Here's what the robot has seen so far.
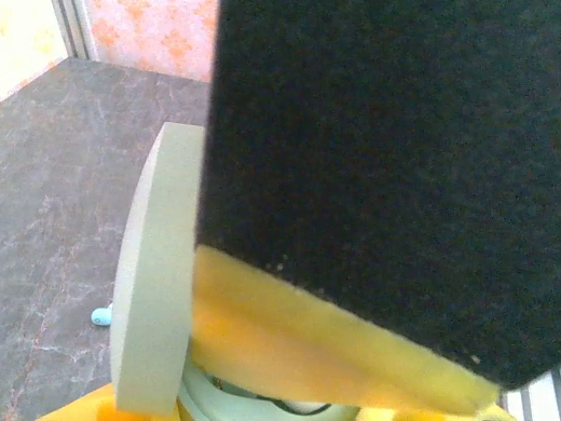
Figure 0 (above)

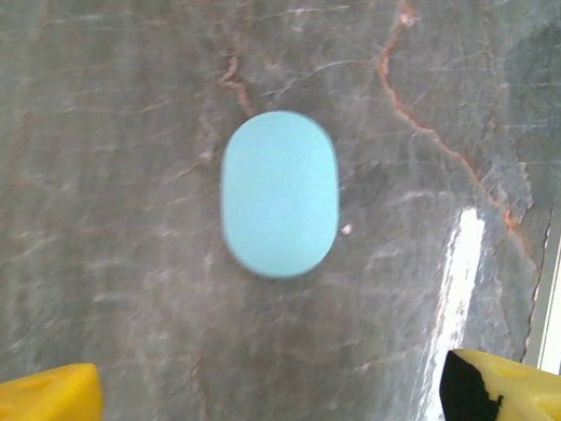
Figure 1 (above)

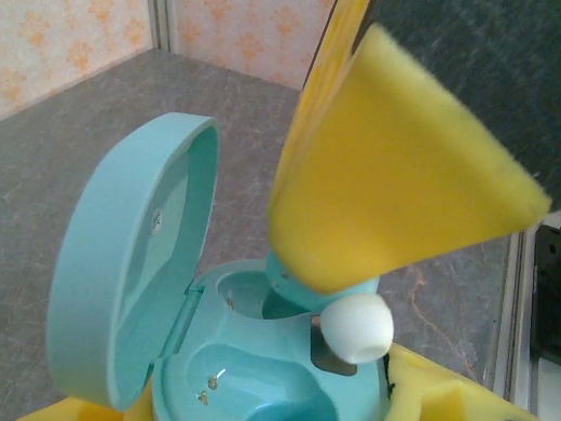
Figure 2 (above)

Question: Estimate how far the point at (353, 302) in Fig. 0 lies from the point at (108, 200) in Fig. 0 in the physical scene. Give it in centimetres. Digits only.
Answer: 51

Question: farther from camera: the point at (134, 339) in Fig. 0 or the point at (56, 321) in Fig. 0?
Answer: point at (56, 321) in Fig. 0

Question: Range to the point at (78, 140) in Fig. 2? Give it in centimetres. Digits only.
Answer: 59

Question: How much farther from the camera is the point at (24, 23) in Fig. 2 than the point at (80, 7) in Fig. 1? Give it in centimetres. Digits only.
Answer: 43

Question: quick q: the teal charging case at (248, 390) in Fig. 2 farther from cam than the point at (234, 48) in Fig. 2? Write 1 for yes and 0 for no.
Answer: 0

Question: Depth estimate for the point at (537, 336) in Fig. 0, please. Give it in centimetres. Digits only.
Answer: 4

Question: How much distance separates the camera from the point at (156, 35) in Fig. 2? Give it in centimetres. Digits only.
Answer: 87

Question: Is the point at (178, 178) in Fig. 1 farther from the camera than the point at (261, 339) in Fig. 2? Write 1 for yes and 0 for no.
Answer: 1

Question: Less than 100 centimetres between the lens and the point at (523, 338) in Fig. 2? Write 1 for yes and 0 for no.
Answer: 1

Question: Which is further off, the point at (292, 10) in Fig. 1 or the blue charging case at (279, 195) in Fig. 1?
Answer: point at (292, 10) in Fig. 1

